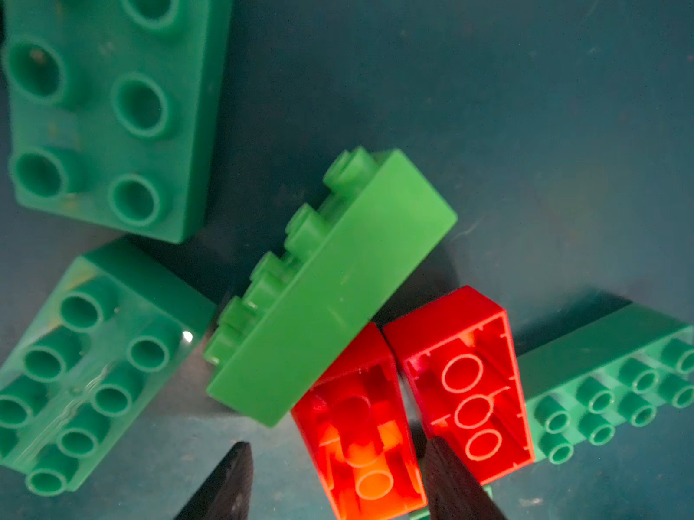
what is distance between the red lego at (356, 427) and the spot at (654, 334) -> 0.110 m.
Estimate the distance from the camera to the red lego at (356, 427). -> 0.084 m.
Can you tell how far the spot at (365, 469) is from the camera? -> 0.089 m.
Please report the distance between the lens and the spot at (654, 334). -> 0.106 m.
